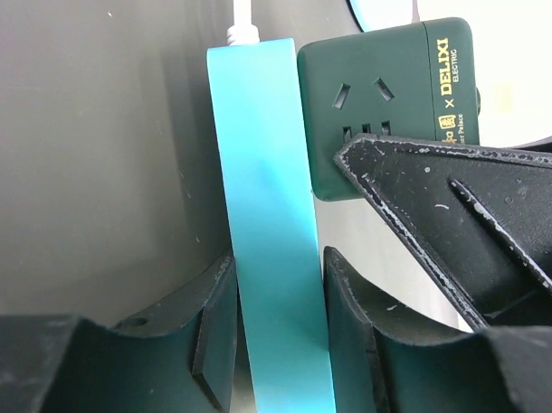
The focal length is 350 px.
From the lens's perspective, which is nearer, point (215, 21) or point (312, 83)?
point (312, 83)

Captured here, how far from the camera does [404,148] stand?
11.2 cm

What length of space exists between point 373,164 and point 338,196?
0.020 metres

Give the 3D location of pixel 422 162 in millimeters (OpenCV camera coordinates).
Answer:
(46, -14, 111)

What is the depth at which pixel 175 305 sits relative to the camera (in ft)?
0.287

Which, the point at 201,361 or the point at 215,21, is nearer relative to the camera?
the point at 201,361

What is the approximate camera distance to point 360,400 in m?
0.073

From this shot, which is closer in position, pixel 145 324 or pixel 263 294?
pixel 145 324

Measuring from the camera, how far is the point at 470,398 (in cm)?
3.5

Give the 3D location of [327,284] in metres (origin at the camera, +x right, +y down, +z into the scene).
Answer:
(0.018, 0.028, 0.125)

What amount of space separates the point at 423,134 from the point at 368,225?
0.507 ft

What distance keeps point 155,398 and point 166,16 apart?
0.126 metres

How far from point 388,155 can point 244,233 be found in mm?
54

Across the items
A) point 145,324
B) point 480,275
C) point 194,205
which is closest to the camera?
point 145,324

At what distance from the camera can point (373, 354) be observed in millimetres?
60

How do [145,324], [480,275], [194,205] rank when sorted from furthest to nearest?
[194,205]
[480,275]
[145,324]

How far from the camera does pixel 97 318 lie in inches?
4.15

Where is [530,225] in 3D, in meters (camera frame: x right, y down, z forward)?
(0.077, 0.006, 0.105)

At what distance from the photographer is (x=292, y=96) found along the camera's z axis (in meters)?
0.118

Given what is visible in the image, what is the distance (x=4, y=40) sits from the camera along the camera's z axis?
0.295ft

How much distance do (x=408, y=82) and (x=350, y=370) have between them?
95 millimetres

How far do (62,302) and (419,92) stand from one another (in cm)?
13.0

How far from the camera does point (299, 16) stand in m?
0.203
